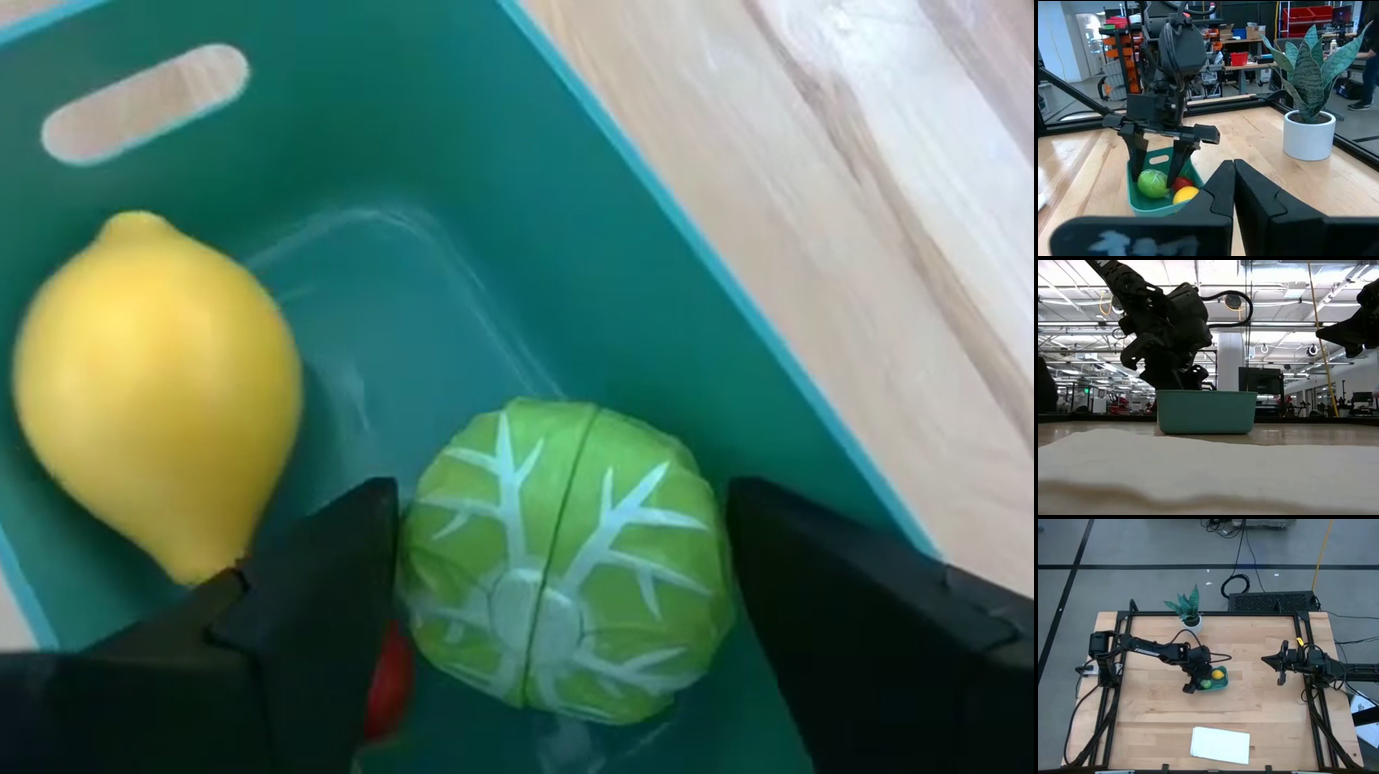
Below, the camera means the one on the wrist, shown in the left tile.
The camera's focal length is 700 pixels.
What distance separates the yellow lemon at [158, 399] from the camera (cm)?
10 centimeters

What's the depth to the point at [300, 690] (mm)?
68 millimeters

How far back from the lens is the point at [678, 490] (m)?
0.10 meters

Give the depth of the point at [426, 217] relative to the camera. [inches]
6 inches

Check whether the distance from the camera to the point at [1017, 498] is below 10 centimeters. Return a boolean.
False

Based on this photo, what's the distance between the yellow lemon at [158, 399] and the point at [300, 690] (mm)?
51 millimeters

